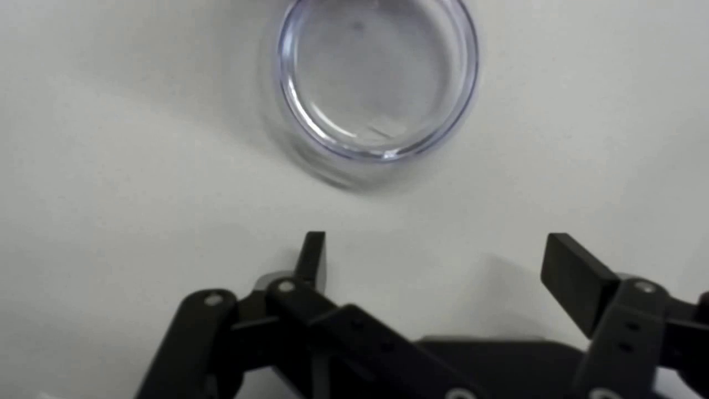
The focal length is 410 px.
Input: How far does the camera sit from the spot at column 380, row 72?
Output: 166mm.
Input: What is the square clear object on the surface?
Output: The clear object is round, not square, and looks like a shallow dish or container.
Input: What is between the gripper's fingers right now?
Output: Nothing, the gripper is open and empty.
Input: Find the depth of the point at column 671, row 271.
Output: 197mm.
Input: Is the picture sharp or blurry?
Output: Slightly blurry and soft
